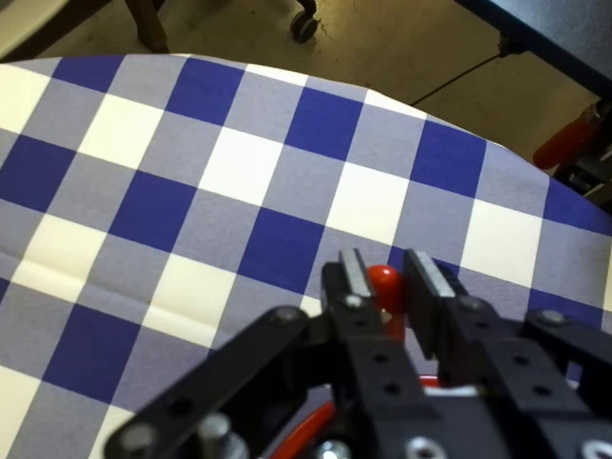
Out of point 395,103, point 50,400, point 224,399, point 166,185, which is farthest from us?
point 395,103

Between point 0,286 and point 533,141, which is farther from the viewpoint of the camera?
point 533,141

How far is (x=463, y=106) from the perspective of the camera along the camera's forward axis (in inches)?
45.50

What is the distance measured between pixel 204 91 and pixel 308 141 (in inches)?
3.05

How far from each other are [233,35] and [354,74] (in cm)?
32.7

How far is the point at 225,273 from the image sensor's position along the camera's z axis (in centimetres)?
26.8

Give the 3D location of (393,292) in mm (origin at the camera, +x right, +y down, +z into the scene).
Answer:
(29, 21, 158)

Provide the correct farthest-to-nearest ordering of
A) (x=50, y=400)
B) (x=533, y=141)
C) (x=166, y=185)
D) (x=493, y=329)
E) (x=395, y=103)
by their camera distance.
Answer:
(x=533, y=141) > (x=395, y=103) > (x=166, y=185) > (x=50, y=400) > (x=493, y=329)

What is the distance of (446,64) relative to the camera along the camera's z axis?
1184 millimetres

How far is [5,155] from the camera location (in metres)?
0.29

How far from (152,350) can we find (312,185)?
13.2cm

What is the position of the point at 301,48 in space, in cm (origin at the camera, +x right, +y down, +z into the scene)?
(-1.1, -45.8, 117.9)

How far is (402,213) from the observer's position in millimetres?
281

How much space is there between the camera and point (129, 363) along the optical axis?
0.25m

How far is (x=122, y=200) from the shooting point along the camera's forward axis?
0.922 feet

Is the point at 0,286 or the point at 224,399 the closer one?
the point at 224,399

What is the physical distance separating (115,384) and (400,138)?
0.22 meters

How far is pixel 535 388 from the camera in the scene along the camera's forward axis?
0.296 ft

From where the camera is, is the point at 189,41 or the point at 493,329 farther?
the point at 189,41

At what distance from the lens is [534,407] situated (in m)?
0.08

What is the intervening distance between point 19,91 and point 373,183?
0.785 feet

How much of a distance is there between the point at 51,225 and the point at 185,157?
0.09m

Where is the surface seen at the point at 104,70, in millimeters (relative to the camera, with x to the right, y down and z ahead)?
(-134, -106, 309)
